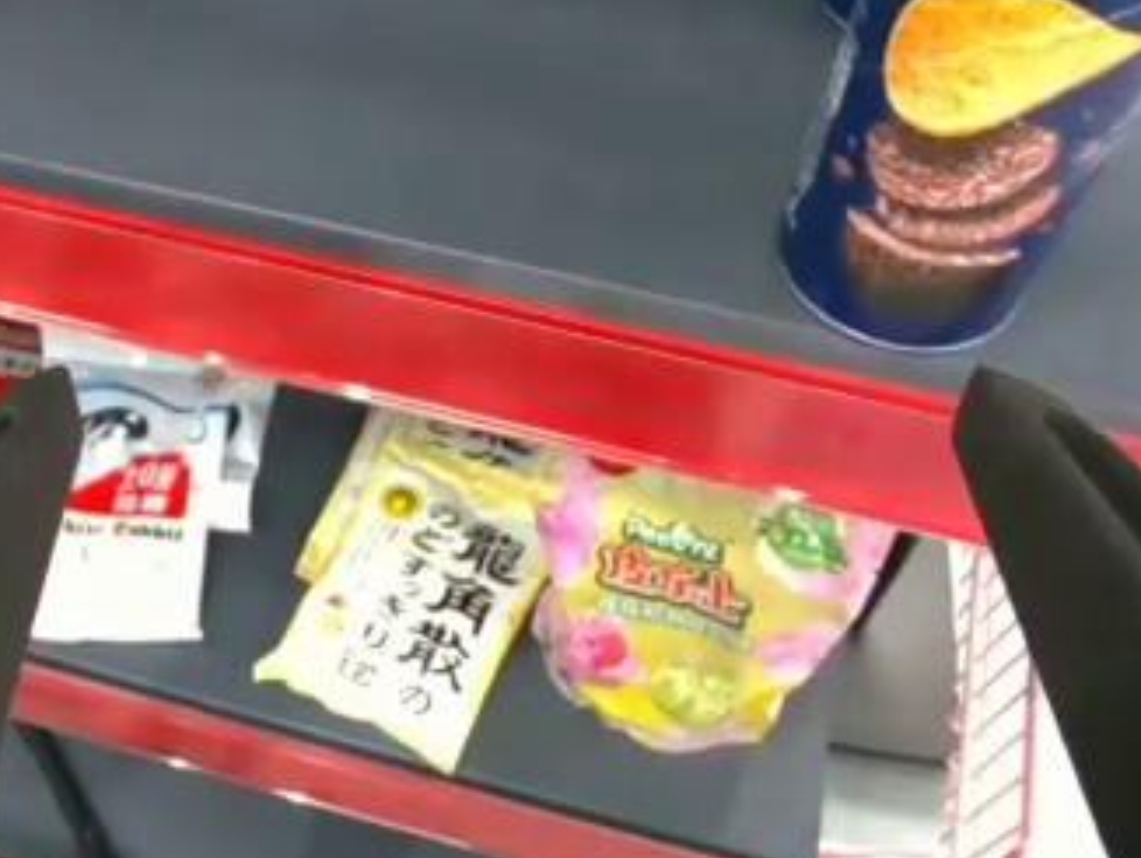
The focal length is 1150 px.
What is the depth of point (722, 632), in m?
0.591
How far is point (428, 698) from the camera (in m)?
0.673
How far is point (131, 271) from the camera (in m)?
0.335
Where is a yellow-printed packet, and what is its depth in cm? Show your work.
Location: (393, 646)
Edge pixels: (357, 715), (479, 471)
Apparent span = √((479 − 357)² + (715 − 471)²) = 273 px
True span ≈ 17.6 cm
Depth = focal length × true span ÷ apparent span = 1150 × 17.6 ÷ 273 = 74.1 cm
